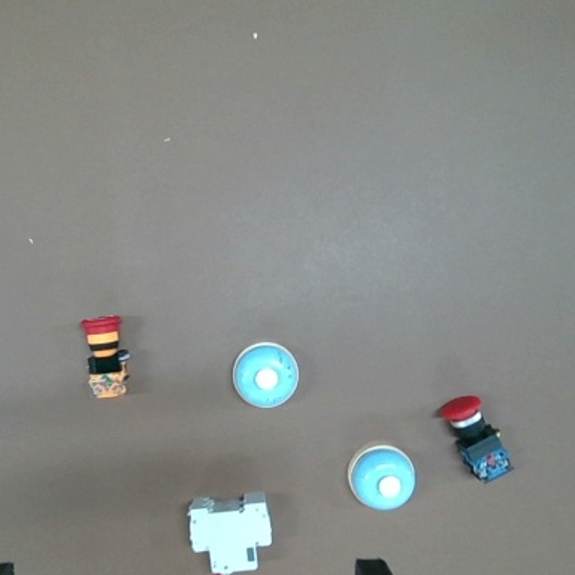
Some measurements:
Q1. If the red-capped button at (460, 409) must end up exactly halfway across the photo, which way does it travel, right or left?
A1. left

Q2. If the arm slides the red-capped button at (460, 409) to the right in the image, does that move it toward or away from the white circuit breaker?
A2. away from

